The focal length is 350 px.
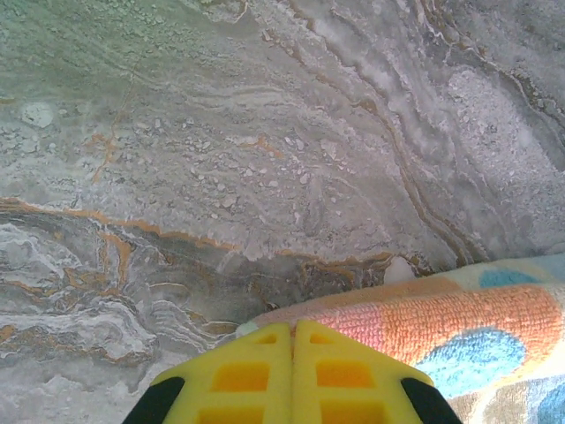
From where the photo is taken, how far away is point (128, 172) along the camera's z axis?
0.474 feet

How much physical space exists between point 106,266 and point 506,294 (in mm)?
160

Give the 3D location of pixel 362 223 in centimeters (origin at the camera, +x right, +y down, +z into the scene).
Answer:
(3.8, 0.6, 17.7)

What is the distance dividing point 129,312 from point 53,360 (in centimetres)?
3.1

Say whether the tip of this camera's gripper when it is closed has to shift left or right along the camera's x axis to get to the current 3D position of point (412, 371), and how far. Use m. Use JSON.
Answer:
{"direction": "right", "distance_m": 0.023}

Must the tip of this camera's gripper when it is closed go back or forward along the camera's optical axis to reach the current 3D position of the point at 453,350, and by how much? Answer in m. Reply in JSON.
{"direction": "forward", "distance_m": 0.026}

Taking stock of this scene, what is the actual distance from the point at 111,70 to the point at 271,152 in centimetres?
7.6

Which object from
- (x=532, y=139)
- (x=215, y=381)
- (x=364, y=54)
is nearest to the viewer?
(x=215, y=381)

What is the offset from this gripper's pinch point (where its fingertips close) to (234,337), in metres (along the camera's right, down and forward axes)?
(-0.024, 0.020, 0.060)

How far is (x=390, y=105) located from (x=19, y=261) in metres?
0.184

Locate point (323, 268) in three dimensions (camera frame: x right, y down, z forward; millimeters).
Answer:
(18, 27, 168)

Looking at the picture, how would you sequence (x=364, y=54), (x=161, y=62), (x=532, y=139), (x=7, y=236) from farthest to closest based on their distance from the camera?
(x=532, y=139) > (x=364, y=54) > (x=161, y=62) > (x=7, y=236)

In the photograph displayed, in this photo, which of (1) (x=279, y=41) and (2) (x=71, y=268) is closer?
(2) (x=71, y=268)

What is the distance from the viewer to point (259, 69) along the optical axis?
0.165m

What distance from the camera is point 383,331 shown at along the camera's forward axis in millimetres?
113

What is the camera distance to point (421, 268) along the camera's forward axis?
0.186 m

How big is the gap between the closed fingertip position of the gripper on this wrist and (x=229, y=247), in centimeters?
7.1

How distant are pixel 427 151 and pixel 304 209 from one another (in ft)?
0.268

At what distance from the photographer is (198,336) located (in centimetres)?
14.8

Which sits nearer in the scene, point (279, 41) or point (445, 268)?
point (279, 41)

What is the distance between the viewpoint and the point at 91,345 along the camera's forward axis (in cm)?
13.6

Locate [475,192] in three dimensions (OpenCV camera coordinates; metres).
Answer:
(0.110, -0.012, 0.201)

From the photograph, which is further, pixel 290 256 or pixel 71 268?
pixel 290 256

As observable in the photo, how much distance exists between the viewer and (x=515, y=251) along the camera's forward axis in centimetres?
20.8

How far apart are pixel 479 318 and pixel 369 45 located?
14.5 cm

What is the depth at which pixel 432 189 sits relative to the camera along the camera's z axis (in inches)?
7.55

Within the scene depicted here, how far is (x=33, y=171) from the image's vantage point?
5.26 inches
